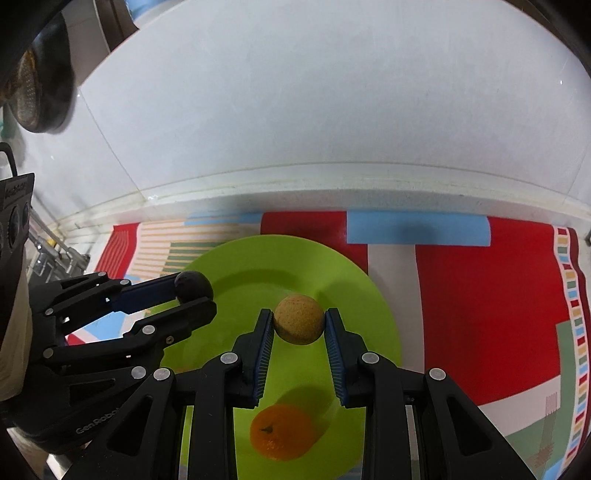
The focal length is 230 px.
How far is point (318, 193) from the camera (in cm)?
20.7
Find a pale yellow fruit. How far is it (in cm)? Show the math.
Position in the image: (298, 320)
Opposite edges: (274, 319), (324, 319)
Size in pixels = 324 - 274 = 50 px
True size ≈ 2.5 cm
Distance = focal length × true size / size in pixels = 230 × 2.5 / 50 = 11.5 cm
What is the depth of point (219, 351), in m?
0.168
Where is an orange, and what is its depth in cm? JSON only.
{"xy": [282, 432], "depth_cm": 9.8}
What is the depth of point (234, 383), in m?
0.069
